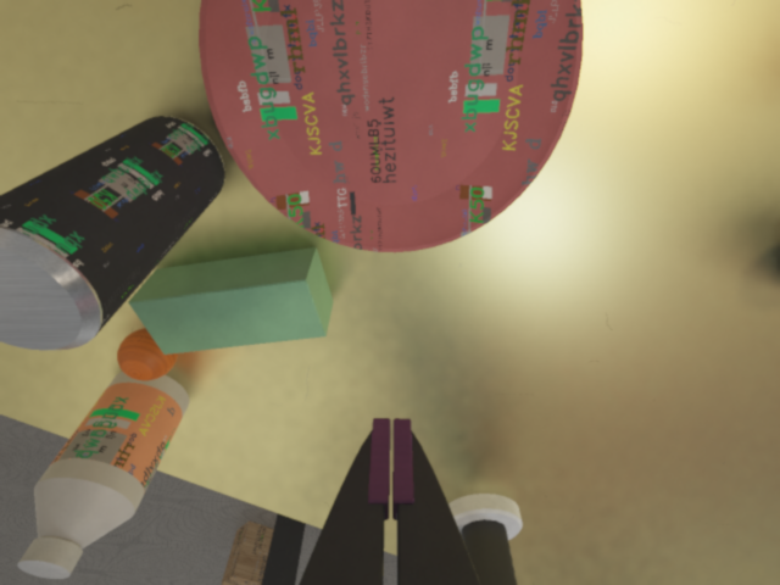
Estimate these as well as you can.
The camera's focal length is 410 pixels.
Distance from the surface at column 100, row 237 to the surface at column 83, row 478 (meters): 0.221
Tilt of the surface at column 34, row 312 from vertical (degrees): 90
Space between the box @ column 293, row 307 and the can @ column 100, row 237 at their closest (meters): 0.042
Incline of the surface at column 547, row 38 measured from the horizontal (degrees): 23
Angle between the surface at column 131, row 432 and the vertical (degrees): 0
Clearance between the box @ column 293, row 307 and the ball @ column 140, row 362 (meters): 0.013
